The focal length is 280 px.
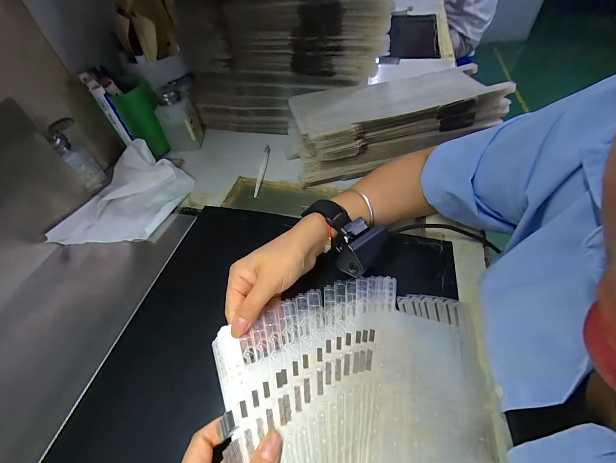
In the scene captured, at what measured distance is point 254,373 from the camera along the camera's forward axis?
0.795 ft

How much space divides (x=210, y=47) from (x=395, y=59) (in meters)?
0.500

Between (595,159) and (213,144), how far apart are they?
1.777ft

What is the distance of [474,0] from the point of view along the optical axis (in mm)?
1430

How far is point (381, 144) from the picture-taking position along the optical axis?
1.395ft

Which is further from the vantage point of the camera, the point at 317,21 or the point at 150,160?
the point at 150,160

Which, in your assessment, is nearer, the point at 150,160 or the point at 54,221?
the point at 54,221

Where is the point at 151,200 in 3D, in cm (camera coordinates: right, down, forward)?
(-24.7, -4.9, 44.0)

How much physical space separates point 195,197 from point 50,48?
293mm

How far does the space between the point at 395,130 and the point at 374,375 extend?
332 mm

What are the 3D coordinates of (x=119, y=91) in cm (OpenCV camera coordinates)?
(-29.7, -22.0, 44.1)

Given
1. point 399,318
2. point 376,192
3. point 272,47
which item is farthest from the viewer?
point 272,47

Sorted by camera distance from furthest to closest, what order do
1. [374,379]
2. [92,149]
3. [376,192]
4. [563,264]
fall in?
1. [92,149]
2. [376,192]
3. [374,379]
4. [563,264]

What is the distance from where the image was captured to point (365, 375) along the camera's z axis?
0.249 m

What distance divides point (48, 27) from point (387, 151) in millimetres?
533

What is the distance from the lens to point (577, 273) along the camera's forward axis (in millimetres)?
187

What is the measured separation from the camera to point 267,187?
45.5cm

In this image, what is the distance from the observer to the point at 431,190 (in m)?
0.326

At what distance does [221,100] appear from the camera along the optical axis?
52.6 cm

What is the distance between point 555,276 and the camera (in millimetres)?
199

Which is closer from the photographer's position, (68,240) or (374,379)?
(374,379)

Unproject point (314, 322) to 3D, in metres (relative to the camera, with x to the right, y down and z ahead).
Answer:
(0.007, 0.091, 0.280)

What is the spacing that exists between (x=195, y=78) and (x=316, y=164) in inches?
11.54
